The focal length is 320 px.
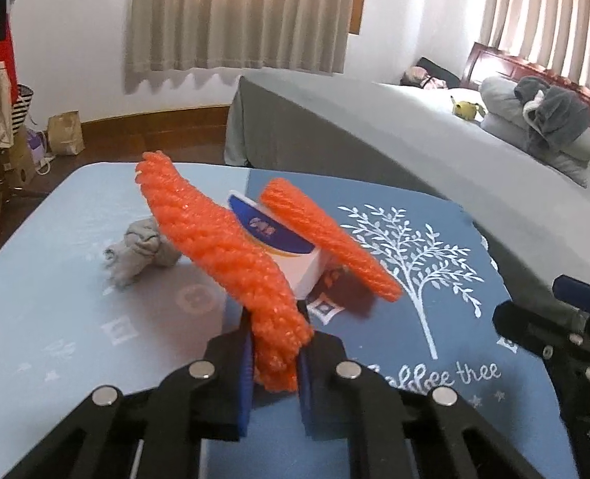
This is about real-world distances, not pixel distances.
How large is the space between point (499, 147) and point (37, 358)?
1518mm

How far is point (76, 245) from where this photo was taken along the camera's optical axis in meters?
0.266

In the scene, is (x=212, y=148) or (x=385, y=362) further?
(x=212, y=148)

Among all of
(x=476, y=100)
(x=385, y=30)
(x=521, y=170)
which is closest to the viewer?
(x=521, y=170)

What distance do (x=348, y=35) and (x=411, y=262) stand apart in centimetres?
246.4

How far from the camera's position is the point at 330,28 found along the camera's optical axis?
1.915 meters

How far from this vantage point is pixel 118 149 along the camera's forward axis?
167.4 cm

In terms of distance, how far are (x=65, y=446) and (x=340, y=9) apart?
252.9cm

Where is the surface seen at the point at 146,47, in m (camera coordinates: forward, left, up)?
(1.468, 0.869, 1.151)

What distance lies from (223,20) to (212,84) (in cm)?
46.1

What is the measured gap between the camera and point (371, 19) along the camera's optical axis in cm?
211.4

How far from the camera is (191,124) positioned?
1966 mm

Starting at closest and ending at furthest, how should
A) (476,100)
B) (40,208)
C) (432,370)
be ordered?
(432,370) → (40,208) → (476,100)

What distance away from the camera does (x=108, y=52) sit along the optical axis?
1403 millimetres

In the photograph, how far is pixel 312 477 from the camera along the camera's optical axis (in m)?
0.147

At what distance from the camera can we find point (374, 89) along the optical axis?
59.23 inches

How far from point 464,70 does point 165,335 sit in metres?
3.096

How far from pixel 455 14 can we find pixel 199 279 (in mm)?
3360

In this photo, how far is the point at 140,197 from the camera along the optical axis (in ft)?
1.139

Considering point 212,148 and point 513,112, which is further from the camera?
point 212,148

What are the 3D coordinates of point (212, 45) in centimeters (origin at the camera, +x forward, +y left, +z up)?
(163.6, 49.5, 120.7)

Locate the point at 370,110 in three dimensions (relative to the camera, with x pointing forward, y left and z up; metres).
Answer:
(1.074, -0.284, 0.475)

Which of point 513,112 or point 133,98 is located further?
point 133,98
